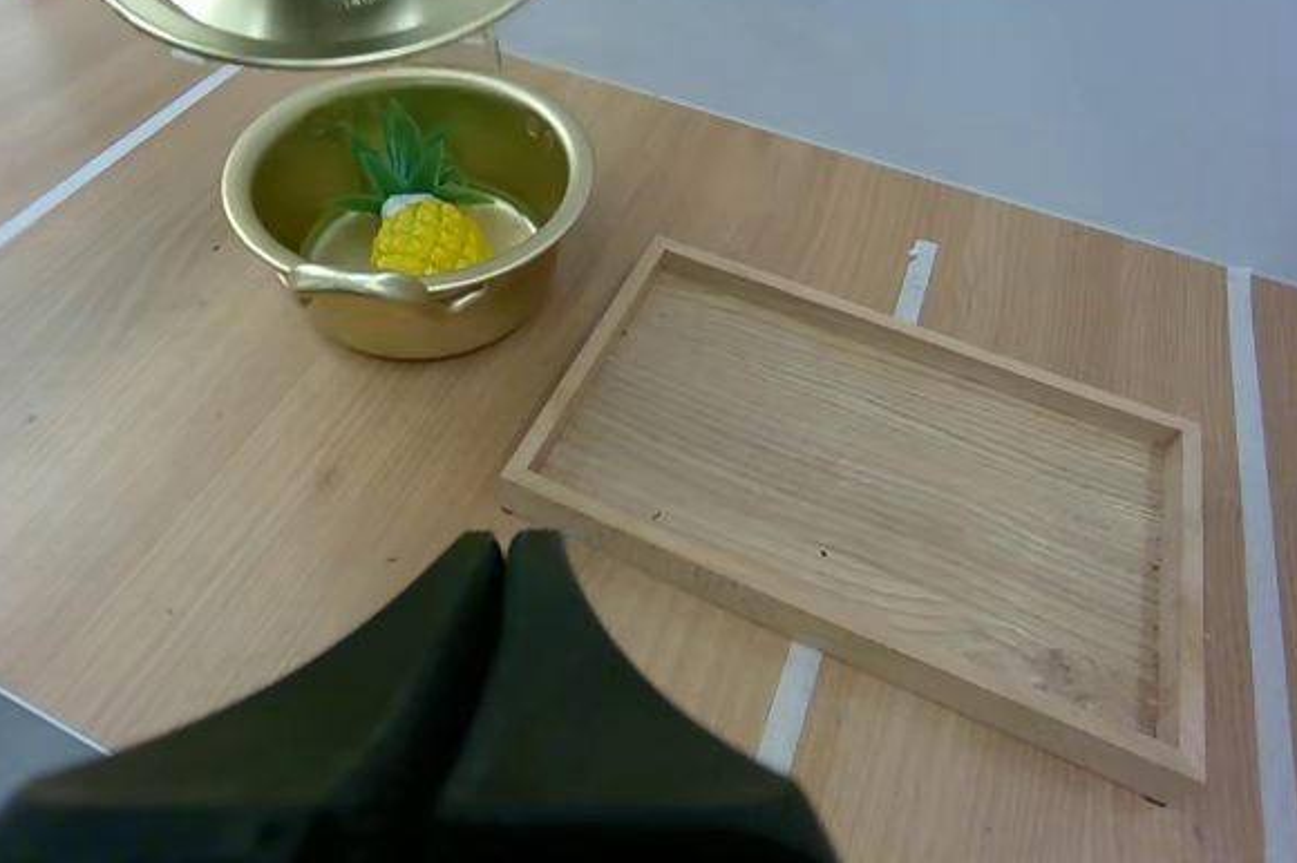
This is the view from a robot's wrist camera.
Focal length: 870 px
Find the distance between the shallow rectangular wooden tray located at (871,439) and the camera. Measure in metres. 0.380 m
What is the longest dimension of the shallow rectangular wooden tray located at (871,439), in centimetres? 26.0 cm
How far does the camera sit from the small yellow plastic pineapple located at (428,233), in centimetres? 38.3 cm
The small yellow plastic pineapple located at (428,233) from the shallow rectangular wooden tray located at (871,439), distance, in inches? 8.5 in
